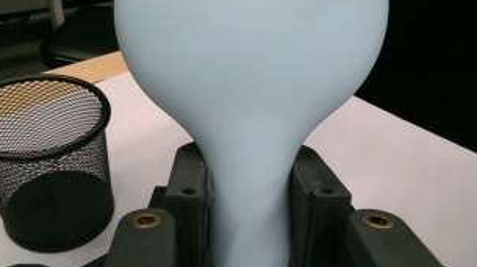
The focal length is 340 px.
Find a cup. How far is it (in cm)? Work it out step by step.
Position in the image: (30, 122)
Endpoints: (8, 80), (96, 235)
Size in the image = sqrt((96 - 8)^2 + (235 - 80)^2) = 178 px
Real size: about 12.6 cm
Depth = focal length * real size / size in the image = 340 * 12.6 / 178 = 24.1 cm
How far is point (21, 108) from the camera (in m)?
0.243
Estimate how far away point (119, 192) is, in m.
0.300
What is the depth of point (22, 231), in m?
0.236
